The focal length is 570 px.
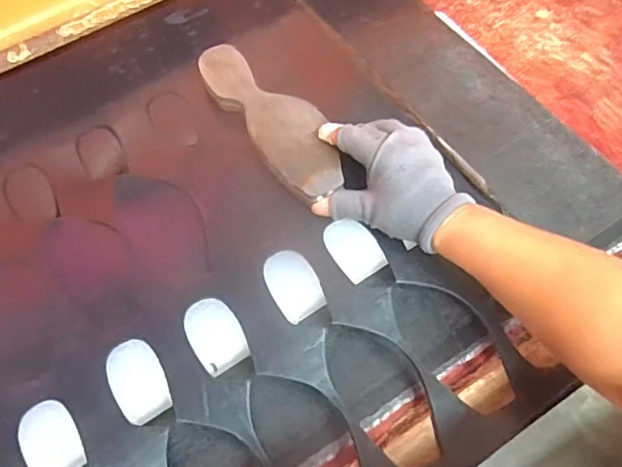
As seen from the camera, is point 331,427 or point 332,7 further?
point 332,7

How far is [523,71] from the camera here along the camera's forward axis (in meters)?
0.63

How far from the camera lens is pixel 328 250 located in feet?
1.56

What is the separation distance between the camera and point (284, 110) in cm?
51.3

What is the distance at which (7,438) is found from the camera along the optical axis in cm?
40.4

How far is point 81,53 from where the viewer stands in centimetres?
58.7

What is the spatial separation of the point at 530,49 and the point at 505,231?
332 millimetres

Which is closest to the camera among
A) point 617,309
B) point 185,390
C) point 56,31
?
point 617,309

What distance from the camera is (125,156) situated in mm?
517

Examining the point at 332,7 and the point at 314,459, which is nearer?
the point at 314,459

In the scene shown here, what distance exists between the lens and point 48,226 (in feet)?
1.59

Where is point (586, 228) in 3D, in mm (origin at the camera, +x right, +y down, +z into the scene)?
(250, -5, 524)

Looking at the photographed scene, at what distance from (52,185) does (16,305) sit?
114 mm

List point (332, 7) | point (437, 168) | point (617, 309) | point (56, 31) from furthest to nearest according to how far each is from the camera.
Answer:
point (332, 7) → point (56, 31) → point (437, 168) → point (617, 309)

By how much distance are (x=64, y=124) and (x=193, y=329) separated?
251 millimetres

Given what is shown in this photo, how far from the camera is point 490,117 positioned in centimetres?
57.7

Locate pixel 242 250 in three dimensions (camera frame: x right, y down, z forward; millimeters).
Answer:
(-57, 14, 474)

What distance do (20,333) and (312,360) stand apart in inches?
9.07

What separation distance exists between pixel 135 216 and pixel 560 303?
0.34 metres

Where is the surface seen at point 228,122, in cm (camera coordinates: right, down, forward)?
(-7.8, -10.5, 53.5)

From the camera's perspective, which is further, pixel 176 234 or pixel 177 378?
pixel 176 234

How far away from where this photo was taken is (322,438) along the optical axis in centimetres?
44.6

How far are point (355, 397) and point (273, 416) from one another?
67mm
